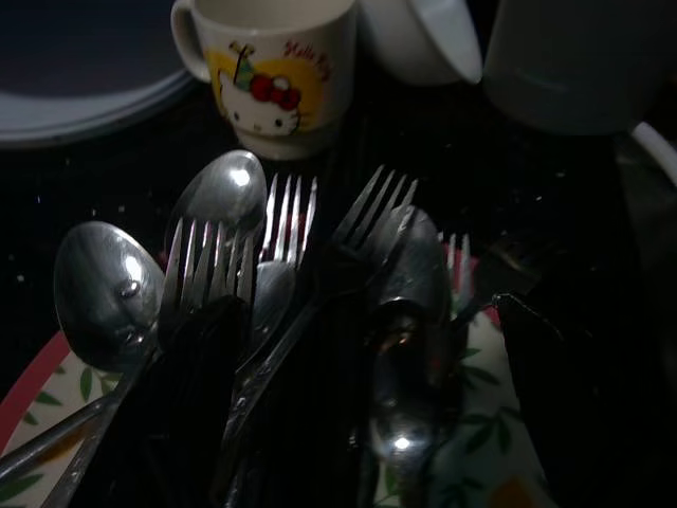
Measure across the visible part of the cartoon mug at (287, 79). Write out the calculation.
Actual size ≈ 7.4 cm
Edge pixels: (211, 79), (352, 79)
Size in pixels = 352 − 211 = 141 px
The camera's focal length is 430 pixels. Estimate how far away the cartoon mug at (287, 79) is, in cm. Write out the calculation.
Distance from the camera = focal length × actual size ÷ size in pixels = 430 × 7.4 ÷ 141 = 22.6 cm
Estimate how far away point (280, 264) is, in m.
0.177
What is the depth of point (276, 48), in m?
0.196
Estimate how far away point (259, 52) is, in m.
0.199
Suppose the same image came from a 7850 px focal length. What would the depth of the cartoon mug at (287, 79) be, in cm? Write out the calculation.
Distance from the camera = focal length × actual size ÷ size in pixels = 7850 × 7.4 ÷ 141 = 412.0 cm
